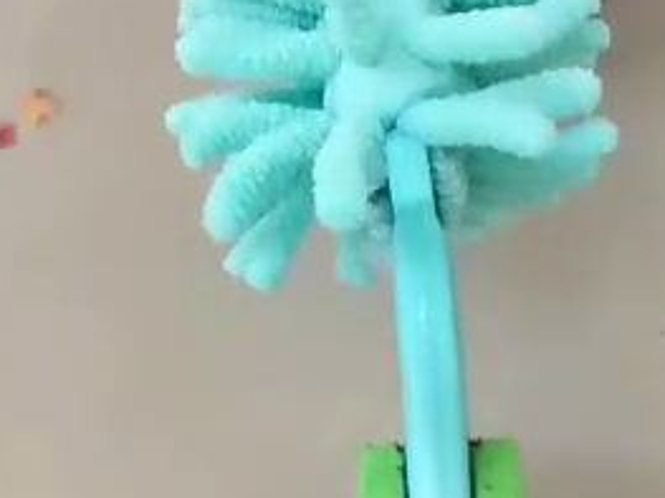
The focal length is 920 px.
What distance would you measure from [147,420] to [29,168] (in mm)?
157

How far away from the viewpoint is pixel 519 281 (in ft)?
1.327

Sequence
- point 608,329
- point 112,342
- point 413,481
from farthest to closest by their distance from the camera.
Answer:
point 112,342
point 608,329
point 413,481

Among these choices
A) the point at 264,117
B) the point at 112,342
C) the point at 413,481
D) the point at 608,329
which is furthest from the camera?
the point at 112,342

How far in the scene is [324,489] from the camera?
0.417 m

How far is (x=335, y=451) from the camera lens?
418 millimetres

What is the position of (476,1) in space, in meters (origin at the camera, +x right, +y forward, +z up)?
(0.024, 0.150, 0.042)

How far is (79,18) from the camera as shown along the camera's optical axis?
494mm

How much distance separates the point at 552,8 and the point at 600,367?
27.4 centimetres

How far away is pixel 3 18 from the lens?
1.682 ft

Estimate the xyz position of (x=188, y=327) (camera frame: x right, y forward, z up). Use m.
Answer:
(-0.071, 0.447, -0.038)

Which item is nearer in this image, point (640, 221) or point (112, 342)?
point (640, 221)

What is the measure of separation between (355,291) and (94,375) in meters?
0.144

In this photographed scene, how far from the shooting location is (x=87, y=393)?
1.508 ft

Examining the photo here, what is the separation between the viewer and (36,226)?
1.586 feet

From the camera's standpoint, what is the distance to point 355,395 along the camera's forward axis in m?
0.419

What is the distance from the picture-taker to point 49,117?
491 mm

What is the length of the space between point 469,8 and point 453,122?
2.3cm

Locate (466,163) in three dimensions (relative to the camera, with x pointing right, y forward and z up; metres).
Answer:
(0.023, 0.155, 0.015)

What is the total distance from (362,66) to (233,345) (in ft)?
1.004

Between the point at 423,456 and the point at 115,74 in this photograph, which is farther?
the point at 115,74

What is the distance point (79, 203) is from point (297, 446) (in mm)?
174

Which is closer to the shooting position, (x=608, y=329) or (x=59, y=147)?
(x=608, y=329)
